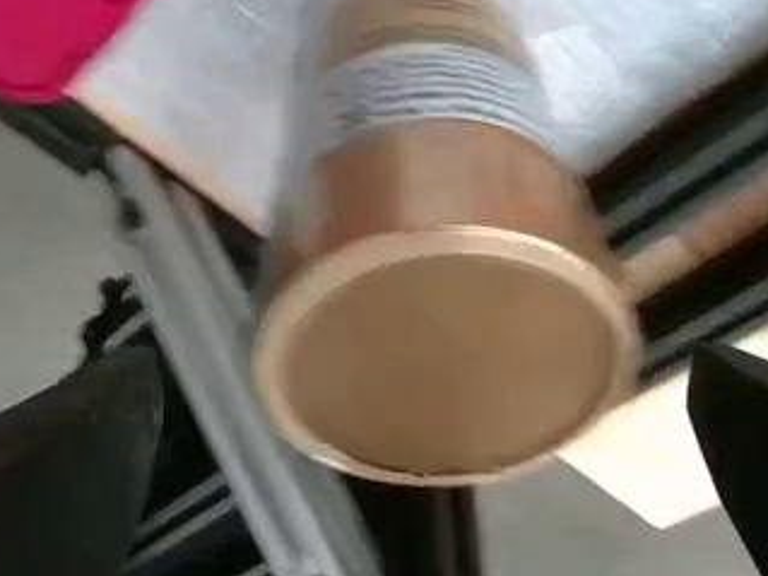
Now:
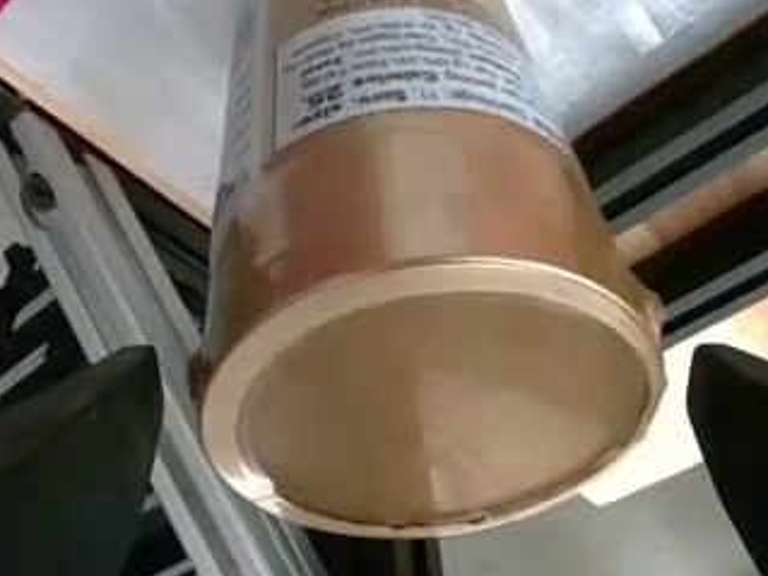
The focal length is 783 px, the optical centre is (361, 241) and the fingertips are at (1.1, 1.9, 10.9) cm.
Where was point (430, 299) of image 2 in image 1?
[433, 259]
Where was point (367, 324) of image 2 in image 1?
[383, 280]
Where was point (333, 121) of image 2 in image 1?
[359, 131]
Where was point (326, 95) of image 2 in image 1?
[355, 111]
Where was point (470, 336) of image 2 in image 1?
[467, 293]
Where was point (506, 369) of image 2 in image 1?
[503, 325]
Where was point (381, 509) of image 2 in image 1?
[408, 457]
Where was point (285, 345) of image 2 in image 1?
[316, 300]
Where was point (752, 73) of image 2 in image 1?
[763, 95]
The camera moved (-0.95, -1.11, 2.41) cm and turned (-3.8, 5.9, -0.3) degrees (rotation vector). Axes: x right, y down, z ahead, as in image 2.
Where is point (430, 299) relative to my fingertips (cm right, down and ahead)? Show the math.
Match in image 1: (433, 259)
Lens distortion: small
Corrected for the turn = (433, 259) rotated by (3.8, -5.9, 0.3) degrees = (352, 207)
Shift in y = 207 − 299 = -92 px
Pixels from centre = 207 − 241 = -34 px
Depth = (focal length × move down − pixels from centre × move ahead) ÷ shift = (783 × (-1.11) − (-34) × 2.41) ÷ (-92) = (-869.13 − (-81.94)) ÷ (-92) = -787.19 ÷ (-92) = 8.6 cm
Right of the camera = (x − centre x) × depth ÷ focal length = (430 − 361) × 8.6 ÷ 783 = 0.8 cm
Down from the camera = (y − centre y) × depth ÷ focal length = (299 − 241) × 8.6 ÷ 783 = 0.6 cm
Offset = (right, down, depth) − fingertips = (0.8, 0.6, 8.6) − (1.1, 1.9, 10.9) = (-0.3, -1.3, -2.3) cm
If I closed now, would that point be between the fingertips? no
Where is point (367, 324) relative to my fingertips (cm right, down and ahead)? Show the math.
Match in image 1: (383, 280)
Lens distortion: small
Corrected for the turn = (383, 280) rotated by (3.8, -5.9, 0.3) degrees = (302, 228)
Shift in y = 228 − 324 = -96 px
Pixels from centre = 228 − 241 = -13 px
Depth = (focal length × move down − pixels from centre × move ahead) ÷ shift = (783 × (-1.11) − (-13) × 2.41) ÷ (-96) = (-869.13 − (-31.33)) ÷ (-96) = -837.8 ÷ (-96) = 8.7 cm
Right of the camera = (x − centre x) × depth ÷ focal length = (367 − 361) × 8.7 ÷ 783 = 0.1 cm
Down from the camera = (y − centre y) × depth ÷ focal length = (324 − 241) × 8.7 ÷ 783 = 0.9 cm
Offset = (right, down, depth) − fingertips = (0.1, 0.9, 8.7) − (1.1, 1.9, 10.9) = (-1.0, -1.0, -2.2) cm
If I closed now, would that point be between the fingertips? maybe
